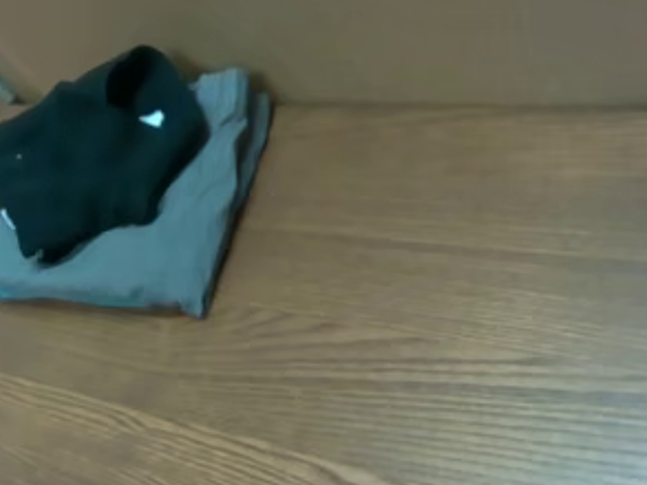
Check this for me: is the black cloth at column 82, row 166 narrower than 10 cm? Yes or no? No.
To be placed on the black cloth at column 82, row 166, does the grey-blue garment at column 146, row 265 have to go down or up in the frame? up
